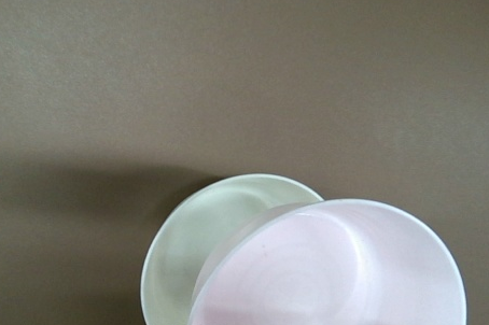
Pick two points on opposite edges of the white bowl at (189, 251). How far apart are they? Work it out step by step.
True span ~ 11.0 cm
Opposite edges: (141, 303), (278, 176)
Apparent span = sqrt((278 - 141)**2 + (303 - 176)**2) = 187 px
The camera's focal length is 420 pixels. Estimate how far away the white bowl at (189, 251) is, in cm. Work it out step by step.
Distance = focal length * true span / apparent span = 420 * 11.0 / 187 = 24.7 cm
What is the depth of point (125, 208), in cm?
24.7
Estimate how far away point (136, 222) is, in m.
0.250
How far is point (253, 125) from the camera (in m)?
0.256
